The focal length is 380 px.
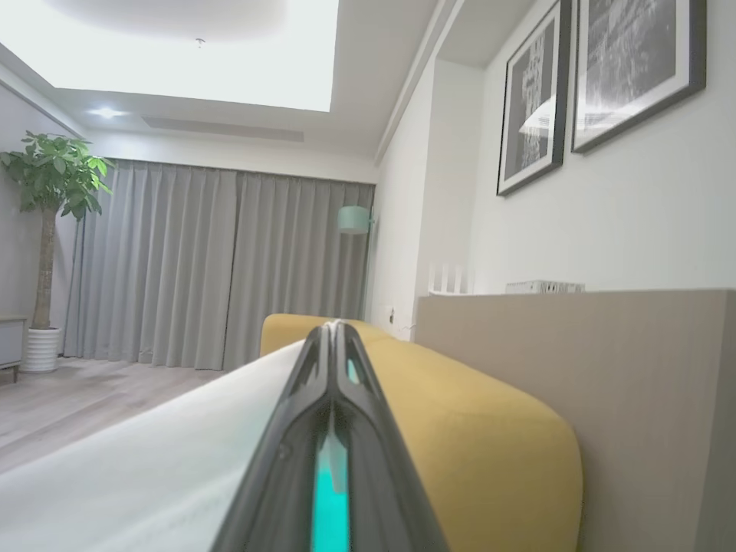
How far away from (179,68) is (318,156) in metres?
1.617

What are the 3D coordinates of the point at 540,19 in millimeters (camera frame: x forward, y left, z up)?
(1603, -674, 1005)

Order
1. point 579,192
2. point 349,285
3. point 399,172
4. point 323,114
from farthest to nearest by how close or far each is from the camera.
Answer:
point 349,285
point 323,114
point 399,172
point 579,192

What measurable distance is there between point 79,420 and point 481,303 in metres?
2.269

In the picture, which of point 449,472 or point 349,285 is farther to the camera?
point 349,285

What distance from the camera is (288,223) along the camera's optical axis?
3997 millimetres

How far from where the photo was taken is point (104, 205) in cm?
366.5

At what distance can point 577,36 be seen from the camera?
1.350 m

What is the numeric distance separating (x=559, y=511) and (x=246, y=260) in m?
3.658

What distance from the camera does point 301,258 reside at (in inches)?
156.86

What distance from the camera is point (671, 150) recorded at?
96.9cm

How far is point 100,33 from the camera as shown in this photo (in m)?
2.357

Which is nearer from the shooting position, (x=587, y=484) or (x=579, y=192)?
(x=587, y=484)

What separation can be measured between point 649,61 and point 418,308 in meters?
1.255

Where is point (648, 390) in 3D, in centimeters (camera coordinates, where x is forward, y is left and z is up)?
(60.9, -43.6, -17.9)

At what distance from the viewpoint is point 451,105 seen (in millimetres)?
2174

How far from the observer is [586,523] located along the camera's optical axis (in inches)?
25.94

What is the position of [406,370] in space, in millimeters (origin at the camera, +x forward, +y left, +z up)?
(1014, -103, -255)

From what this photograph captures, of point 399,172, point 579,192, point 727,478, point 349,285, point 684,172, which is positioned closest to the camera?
point 727,478

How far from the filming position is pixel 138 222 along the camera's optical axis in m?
3.722

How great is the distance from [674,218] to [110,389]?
130.38 inches

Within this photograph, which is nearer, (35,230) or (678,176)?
(678,176)

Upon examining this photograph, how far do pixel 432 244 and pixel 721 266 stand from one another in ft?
4.383
